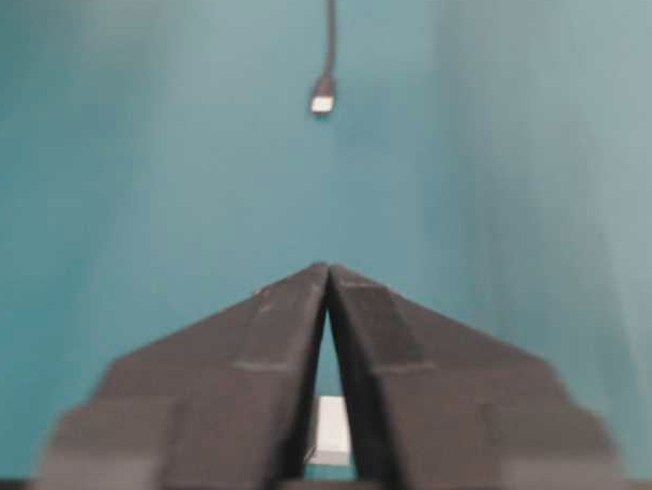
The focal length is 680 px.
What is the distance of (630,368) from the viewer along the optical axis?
3.62 inches

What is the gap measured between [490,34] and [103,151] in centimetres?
28.4

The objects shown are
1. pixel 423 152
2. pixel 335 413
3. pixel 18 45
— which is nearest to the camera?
pixel 335 413

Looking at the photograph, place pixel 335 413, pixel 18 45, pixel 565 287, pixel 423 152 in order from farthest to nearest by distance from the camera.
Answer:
pixel 18 45 → pixel 423 152 → pixel 565 287 → pixel 335 413

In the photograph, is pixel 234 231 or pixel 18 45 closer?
pixel 234 231

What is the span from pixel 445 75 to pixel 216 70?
15.7cm

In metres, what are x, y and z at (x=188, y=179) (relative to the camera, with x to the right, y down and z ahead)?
(-0.083, -0.039, 0.409)

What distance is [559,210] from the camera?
0.403 metres

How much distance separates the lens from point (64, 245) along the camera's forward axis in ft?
1.252

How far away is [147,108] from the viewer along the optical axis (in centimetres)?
44.0

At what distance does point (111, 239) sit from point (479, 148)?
0.752 feet

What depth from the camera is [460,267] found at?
0.380m

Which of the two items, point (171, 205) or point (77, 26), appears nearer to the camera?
point (171, 205)

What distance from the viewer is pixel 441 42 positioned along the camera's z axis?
488 millimetres

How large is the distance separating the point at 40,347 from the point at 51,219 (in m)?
0.315

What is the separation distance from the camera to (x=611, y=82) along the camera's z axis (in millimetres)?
469

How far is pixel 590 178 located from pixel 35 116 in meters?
0.352

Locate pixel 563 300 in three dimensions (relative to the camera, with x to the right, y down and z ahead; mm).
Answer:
(128, 30, 371)

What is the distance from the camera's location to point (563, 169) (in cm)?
42.0

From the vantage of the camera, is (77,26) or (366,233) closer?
(366,233)

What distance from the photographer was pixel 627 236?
0.394 m

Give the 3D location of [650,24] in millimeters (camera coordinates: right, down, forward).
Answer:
(240, -163, 505)

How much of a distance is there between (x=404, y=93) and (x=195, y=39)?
0.157m
